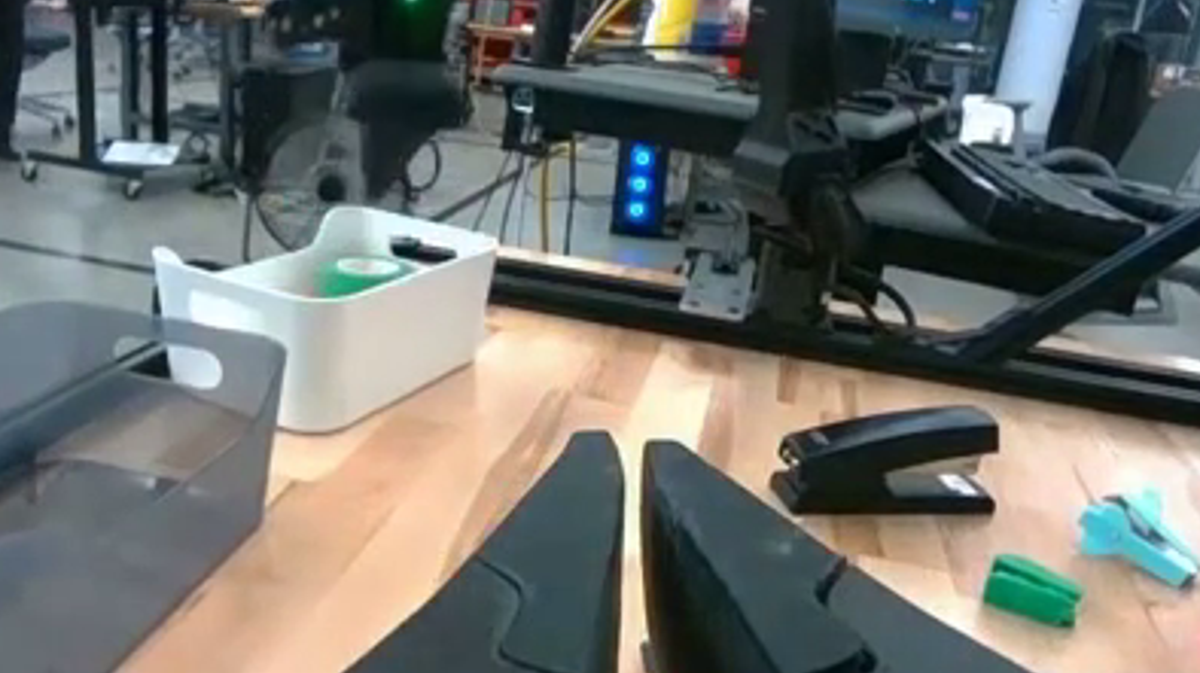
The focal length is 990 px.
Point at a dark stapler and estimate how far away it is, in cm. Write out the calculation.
Pixel: (881, 464)
Edges: (884, 415), (884, 513)
Span in the image = 513 - 415 = 98 px
Physical span ≈ 5.5 cm
Depth = focal length × physical span / span in the image = 990 × 5.5 / 98 = 55.6 cm
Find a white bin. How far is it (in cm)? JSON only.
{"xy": [382, 342], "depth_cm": 59.5}
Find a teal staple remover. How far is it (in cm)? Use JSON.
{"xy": [1125, 531], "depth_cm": 51.9}
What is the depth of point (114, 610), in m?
0.348
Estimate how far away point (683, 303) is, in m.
0.813
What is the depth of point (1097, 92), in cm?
342.1
